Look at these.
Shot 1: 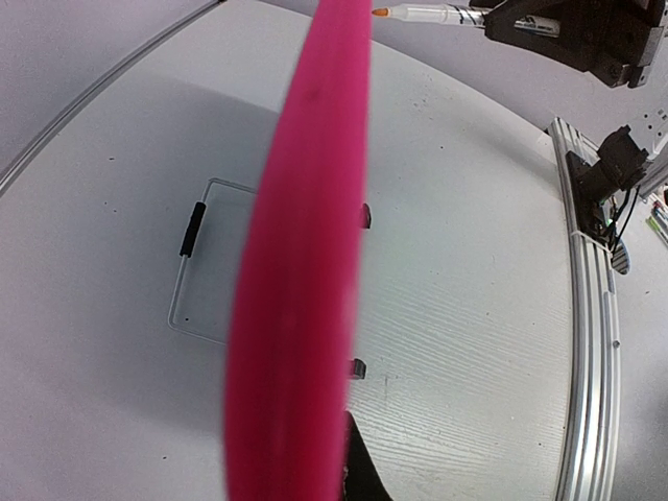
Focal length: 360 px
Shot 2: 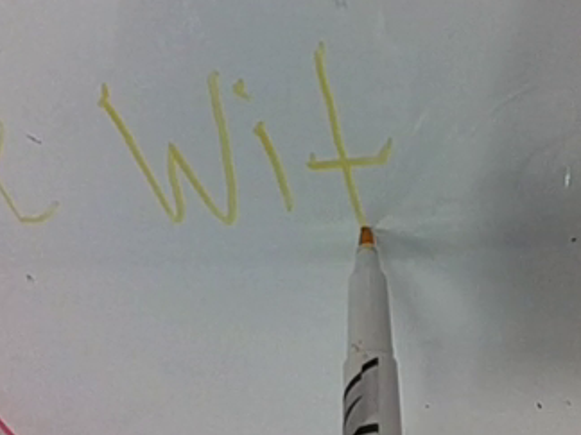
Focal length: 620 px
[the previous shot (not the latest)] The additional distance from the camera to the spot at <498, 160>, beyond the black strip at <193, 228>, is 0.182 meters.
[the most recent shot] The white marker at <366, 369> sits 0.107 meters from the camera.
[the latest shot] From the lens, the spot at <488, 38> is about 0.101 meters away.
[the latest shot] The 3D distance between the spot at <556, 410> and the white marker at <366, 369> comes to 0.094 meters.
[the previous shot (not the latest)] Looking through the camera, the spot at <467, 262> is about 0.387 meters away.
